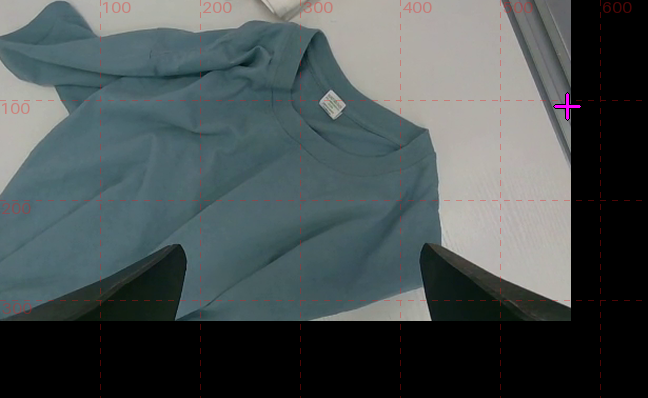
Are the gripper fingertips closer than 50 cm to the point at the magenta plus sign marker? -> Yes
